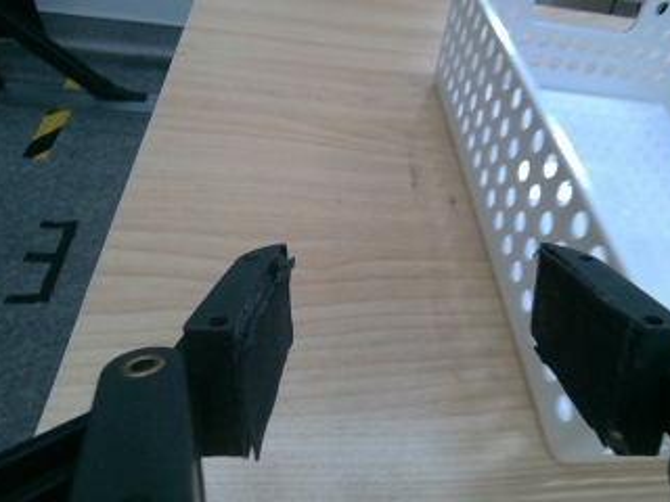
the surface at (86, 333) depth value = 7.2 in
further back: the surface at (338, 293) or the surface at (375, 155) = the surface at (375, 155)
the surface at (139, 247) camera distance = 8.3 in
